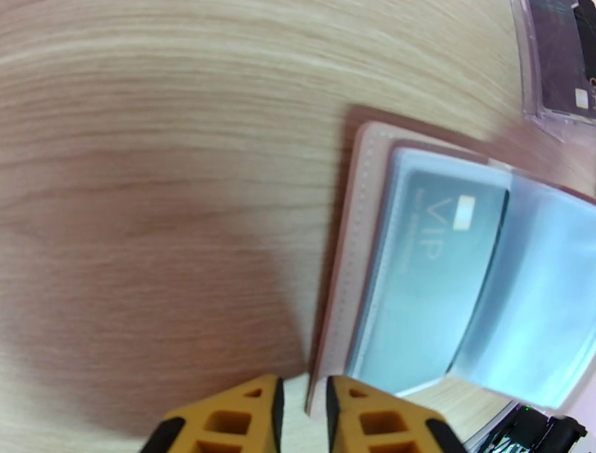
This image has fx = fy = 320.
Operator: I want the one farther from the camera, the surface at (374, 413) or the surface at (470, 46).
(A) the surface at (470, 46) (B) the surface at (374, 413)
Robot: A
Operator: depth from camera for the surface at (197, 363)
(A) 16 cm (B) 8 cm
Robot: B
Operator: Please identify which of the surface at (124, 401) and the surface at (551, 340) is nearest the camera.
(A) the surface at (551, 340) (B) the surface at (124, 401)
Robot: B
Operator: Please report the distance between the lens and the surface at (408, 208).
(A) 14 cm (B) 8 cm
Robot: B
